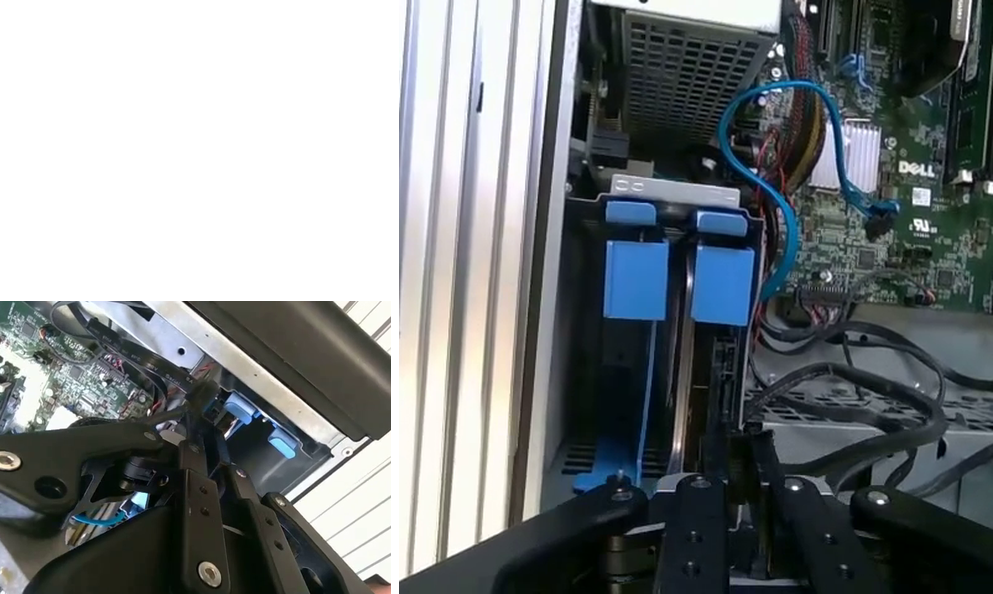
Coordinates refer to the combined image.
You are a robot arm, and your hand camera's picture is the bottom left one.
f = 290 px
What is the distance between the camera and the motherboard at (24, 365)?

0.303 metres

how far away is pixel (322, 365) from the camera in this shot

0.128 metres

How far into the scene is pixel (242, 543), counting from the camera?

0.090 metres

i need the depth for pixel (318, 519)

0.364 metres

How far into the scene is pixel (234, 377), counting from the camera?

0.152 metres

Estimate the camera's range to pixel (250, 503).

0.101 metres

